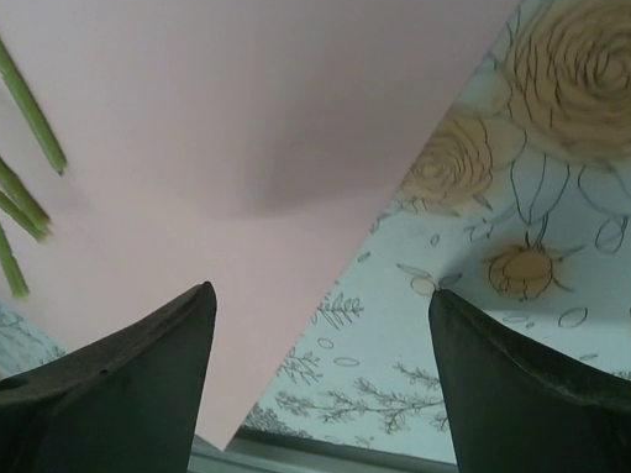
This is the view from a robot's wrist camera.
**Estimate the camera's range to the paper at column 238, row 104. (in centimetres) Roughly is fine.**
14 cm.

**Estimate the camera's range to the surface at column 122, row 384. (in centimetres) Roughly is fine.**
8 cm.

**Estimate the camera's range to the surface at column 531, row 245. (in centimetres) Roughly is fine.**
12 cm.

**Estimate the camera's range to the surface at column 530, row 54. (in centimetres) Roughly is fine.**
10 cm.

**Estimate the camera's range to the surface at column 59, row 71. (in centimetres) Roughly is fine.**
16 cm.

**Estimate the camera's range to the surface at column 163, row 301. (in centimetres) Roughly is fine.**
22 cm.

